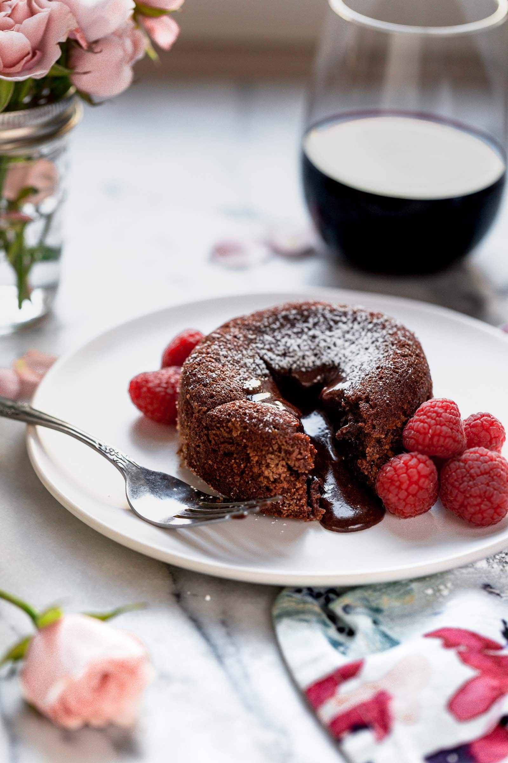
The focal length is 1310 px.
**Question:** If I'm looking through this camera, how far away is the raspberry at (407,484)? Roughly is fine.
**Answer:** 40 centimetres

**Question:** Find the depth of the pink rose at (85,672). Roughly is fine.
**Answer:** 33 centimetres

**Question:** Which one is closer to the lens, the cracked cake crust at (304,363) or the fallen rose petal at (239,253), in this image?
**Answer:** the cracked cake crust

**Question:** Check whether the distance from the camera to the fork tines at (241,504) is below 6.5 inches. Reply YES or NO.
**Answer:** NO

